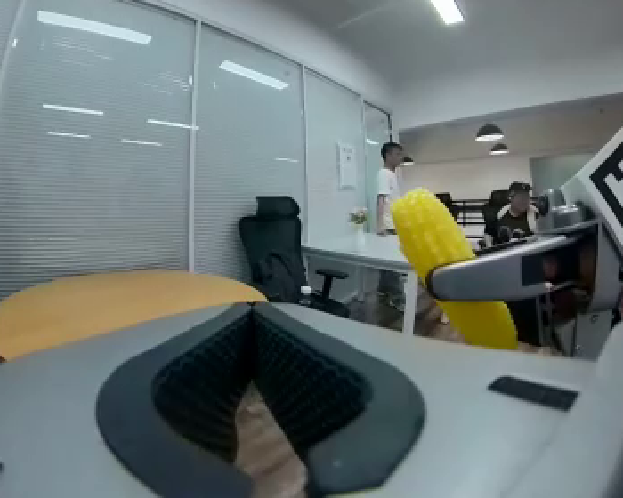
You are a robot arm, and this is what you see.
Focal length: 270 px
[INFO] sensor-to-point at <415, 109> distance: 344 cm
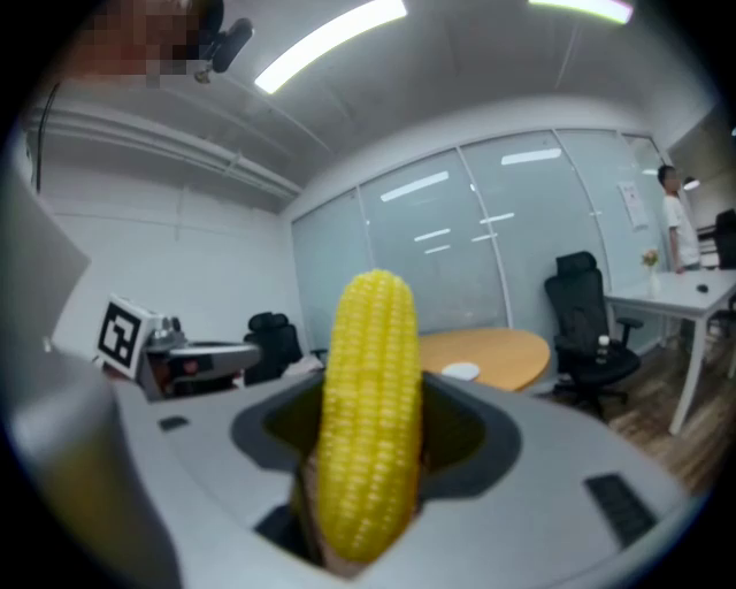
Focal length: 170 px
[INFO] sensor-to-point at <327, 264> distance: 193 cm
